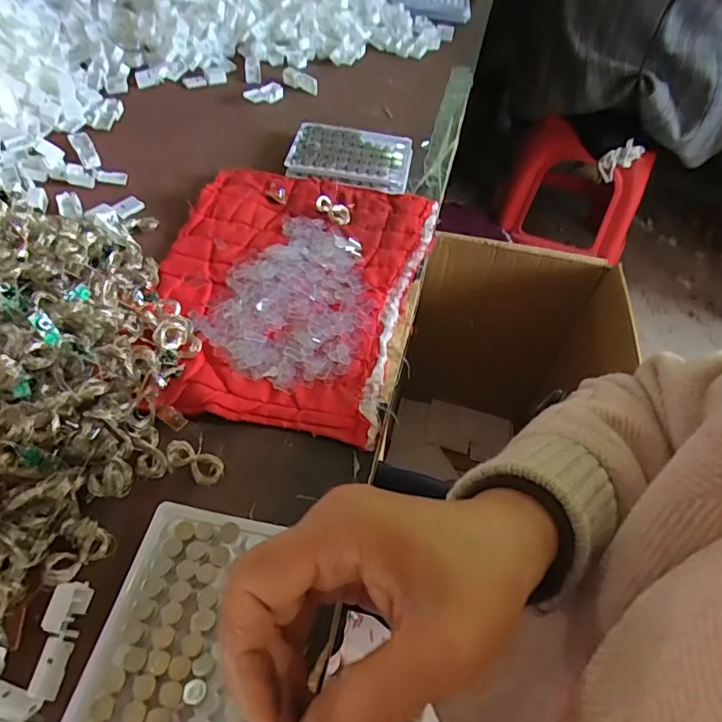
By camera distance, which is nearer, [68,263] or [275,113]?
[68,263]

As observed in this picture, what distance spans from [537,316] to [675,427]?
0.754 metres

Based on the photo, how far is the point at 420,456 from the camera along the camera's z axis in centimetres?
108.6

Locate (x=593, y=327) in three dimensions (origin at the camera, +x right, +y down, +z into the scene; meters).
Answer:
(0.448, -0.064, 1.028)

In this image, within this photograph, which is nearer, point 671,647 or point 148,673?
point 671,647

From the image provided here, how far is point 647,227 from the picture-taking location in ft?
5.748

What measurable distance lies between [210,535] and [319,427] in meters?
0.105

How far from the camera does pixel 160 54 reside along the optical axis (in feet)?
2.347

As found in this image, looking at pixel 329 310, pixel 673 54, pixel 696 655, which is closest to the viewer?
pixel 696 655

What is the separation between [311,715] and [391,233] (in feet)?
1.408

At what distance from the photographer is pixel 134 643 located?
0.280 m

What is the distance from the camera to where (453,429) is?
51.36 inches

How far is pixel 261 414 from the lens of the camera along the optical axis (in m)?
0.385

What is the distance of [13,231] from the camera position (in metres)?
0.363

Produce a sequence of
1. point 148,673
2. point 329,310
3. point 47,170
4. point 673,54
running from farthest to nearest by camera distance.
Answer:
point 673,54
point 47,170
point 329,310
point 148,673

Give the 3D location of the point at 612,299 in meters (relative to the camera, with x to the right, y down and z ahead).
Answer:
(0.450, -0.110, 0.954)

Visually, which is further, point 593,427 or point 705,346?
point 705,346

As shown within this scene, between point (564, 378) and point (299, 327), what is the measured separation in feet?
2.883

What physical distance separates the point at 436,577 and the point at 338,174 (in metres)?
0.479

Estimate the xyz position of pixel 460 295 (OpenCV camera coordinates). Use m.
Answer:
(0.188, -0.123, 1.004)

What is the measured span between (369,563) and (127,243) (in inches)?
15.59

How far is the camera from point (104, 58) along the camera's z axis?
690 millimetres

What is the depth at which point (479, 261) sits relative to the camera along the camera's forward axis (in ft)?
2.985
